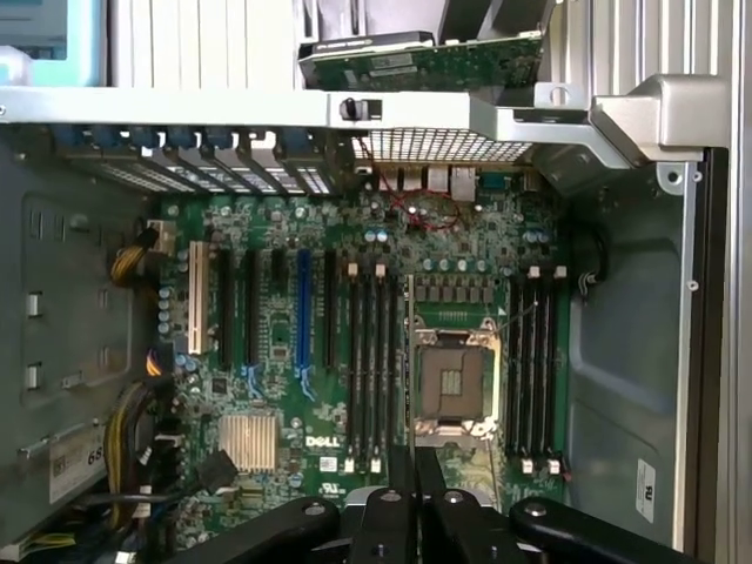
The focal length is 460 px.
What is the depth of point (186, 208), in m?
0.364
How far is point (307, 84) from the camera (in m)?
0.334
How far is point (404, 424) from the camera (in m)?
0.365
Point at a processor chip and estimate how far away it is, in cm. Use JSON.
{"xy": [450, 370], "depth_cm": 36.3}
